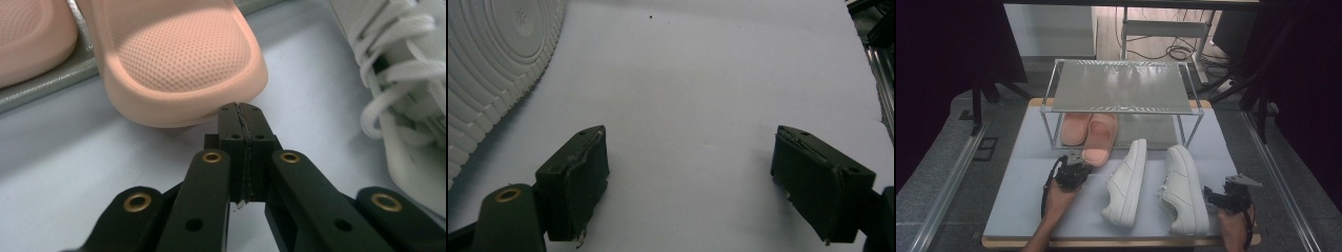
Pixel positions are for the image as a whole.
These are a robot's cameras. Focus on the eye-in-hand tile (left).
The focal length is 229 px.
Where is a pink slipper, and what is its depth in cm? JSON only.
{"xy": [179, 58], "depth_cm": 11.4}
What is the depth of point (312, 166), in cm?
7.1
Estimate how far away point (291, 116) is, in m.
0.154
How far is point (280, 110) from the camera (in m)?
0.156
